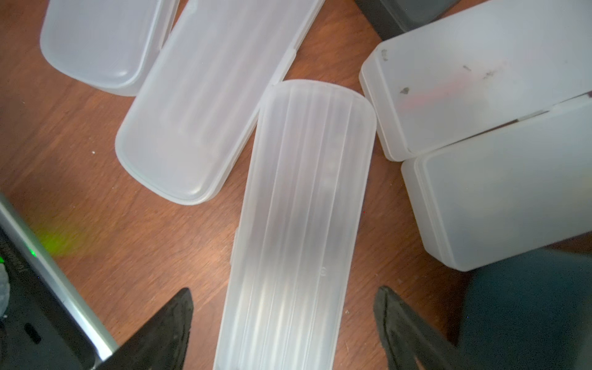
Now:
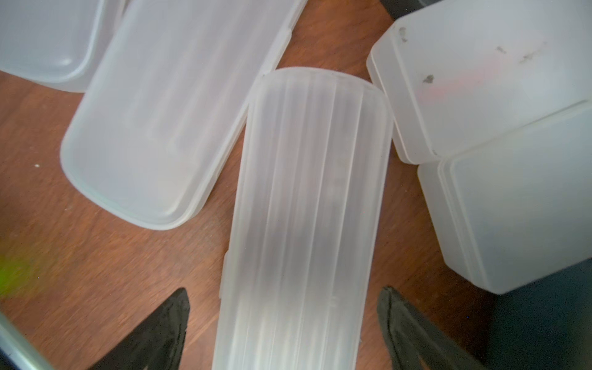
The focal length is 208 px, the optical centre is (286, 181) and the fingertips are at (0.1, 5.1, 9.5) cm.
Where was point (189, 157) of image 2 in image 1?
[211, 149]
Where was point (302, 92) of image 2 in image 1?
[303, 99]
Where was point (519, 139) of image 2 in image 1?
[483, 142]
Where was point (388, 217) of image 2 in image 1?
[374, 206]
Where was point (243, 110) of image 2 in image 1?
[255, 113]
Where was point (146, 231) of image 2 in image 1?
[174, 207]
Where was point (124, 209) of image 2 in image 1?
[159, 186]
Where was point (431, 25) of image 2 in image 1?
[409, 47]
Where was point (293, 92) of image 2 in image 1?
[295, 99]
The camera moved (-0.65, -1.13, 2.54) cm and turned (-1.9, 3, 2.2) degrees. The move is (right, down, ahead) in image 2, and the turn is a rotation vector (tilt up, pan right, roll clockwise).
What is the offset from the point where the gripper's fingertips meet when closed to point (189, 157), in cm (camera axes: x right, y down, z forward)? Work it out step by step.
In image 1: (211, 149)
Lens distortion: small
Corrected for the turn = (211, 149) rotated by (1.9, -3, -2.2) degrees = (197, 144)
Shift in y = 144 - 157 = -13 px
Pixels from centre = 144 - 181 = -37 px
Depth = (focal length × move down - pixels from centre × move ahead) / shift = (208 × (-1.13) - (-37) × 2.54) / (-13) = (-235.04 - (-93.98)) / (-13) = -141.06 / (-13) = 10.9 cm
Right of the camera = (x - centre x) × depth / focal length = (189 - 286) × 10.9 / 208 = -5.1 cm
Down from the camera = (y - centre y) × depth / focal length = (157 - 181) × 10.9 / 208 = -1.3 cm
Offset = (right, down, depth) - fingertips = (-5.1, -1.3, 10.9) - (0.1, 5.1, 9.5) = (-5.2, -6.4, 1.4) cm
If I closed now, would that point be between the fingertips? no
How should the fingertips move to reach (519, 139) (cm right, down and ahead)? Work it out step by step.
In image 1: (483, 142)
Lens distortion: small
Corrected for the turn = (483, 142) rotated by (1.9, -3, -2.2) degrees = (463, 130)
Shift in x = 463 - 519 = -56 px
Pixels from centre = 463 - 286 = 177 px
Depth = (focal length × move right - pixels from centre × move ahead) / shift = (208 × (-0.65) - 177 × 2.54) / (-56) = (-135.2 - 449.58) / (-56) = -584.78 / (-56) = 10.4 cm
Right of the camera = (x - centre x) × depth / focal length = (519 - 286) × 10.4 / 208 = 11.7 cm
Down from the camera = (y - centre y) × depth / focal length = (139 - 181) × 10.4 / 208 = -2.1 cm
Offset = (right, down, depth) - fingertips = (11.7, -2.1, 10.4) - (0.1, 5.1, 9.5) = (11.6, -7.2, 0.9) cm
If I closed now, would that point be between the fingertips? no
